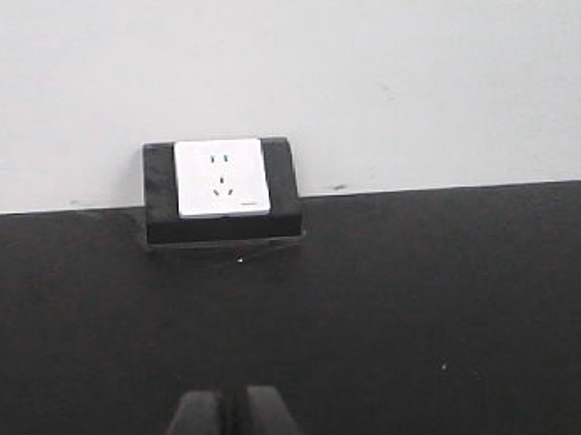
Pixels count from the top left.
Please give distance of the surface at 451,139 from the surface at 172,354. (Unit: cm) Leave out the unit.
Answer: 41.6
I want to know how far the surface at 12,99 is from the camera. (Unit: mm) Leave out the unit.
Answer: 770
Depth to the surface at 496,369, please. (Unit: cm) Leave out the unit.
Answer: 60.1
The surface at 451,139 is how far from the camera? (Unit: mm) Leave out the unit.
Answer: 876
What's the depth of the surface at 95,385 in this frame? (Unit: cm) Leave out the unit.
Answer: 56.5
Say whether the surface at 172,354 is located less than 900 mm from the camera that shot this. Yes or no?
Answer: yes
